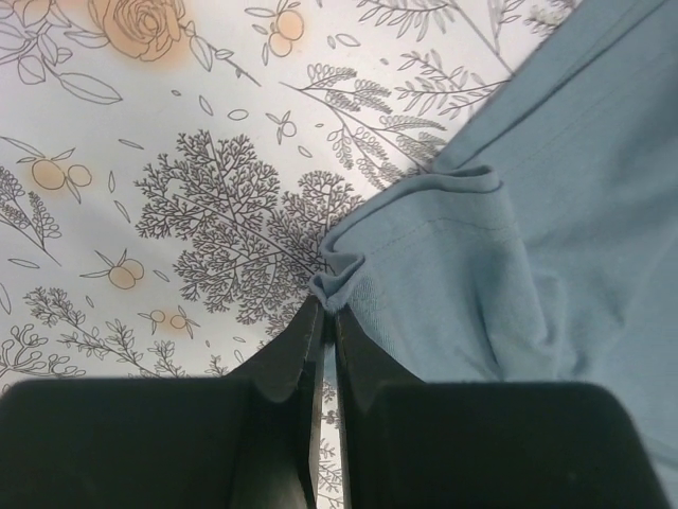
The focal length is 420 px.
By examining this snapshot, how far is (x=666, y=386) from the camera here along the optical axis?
0.782 feet

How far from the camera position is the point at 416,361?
20.7 centimetres

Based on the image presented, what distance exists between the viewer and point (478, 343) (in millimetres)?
206

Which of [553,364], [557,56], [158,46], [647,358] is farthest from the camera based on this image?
[647,358]

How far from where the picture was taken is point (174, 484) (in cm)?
3.2

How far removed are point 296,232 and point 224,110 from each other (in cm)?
5.6

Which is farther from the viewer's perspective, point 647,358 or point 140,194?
point 647,358

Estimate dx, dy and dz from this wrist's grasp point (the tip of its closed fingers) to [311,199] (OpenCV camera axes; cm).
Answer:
(-0.6, -4.3, 2.6)

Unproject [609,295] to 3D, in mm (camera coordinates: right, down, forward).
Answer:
(140, 19, 207)

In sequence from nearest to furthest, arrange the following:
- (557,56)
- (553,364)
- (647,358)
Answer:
(557,56) → (553,364) → (647,358)

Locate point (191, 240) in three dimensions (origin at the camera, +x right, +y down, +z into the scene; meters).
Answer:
(-0.058, -0.008, 0.173)

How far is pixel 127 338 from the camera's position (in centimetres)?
18.4

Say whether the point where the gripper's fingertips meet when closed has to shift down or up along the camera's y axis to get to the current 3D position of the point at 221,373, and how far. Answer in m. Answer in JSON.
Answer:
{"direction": "down", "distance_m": 0.037}

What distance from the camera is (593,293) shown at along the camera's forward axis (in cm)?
20.7

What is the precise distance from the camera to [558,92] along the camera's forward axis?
17.3 cm

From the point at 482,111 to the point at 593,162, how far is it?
2.36 inches

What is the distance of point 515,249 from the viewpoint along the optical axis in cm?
17.3

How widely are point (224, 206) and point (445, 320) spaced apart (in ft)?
0.381

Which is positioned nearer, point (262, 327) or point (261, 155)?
point (261, 155)

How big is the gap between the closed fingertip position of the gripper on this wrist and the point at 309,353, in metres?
0.049

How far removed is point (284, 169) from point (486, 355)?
13.5cm

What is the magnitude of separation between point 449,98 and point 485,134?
0.022 m

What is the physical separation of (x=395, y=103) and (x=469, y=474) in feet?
0.521

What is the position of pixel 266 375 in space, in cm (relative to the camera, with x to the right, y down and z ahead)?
(-1.2, 2.3, 8.0)

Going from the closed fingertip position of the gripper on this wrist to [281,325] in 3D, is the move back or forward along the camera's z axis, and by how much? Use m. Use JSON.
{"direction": "forward", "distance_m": 0.045}

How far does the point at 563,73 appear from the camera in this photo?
17.1 cm

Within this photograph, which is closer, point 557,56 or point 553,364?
point 557,56
